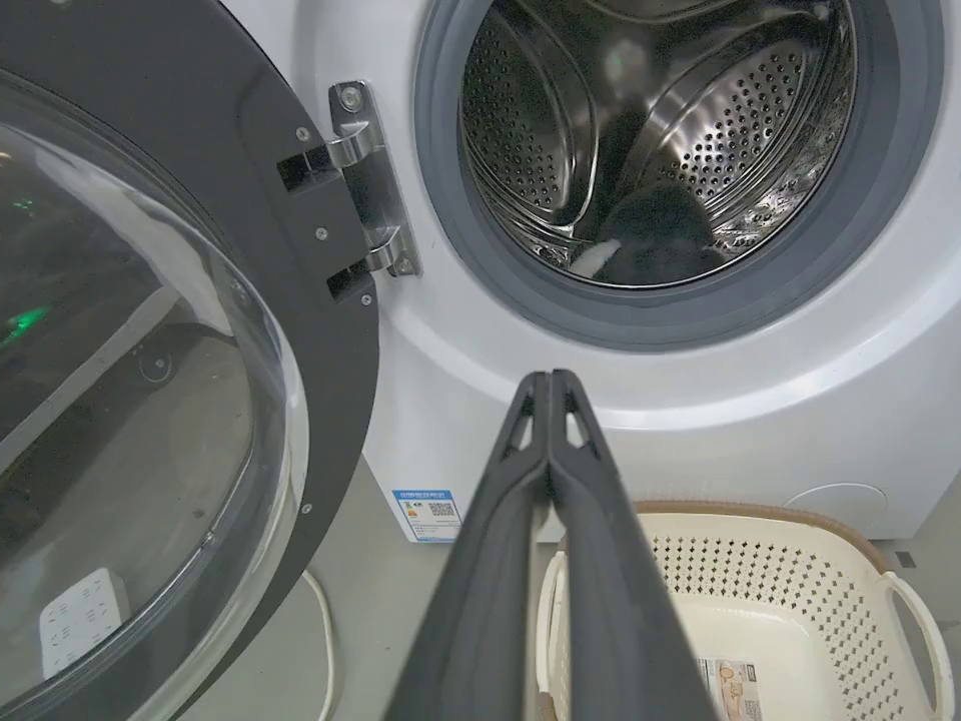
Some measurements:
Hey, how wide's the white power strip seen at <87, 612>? 4.0 centimetres
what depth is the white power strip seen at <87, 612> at 30.5 centimetres
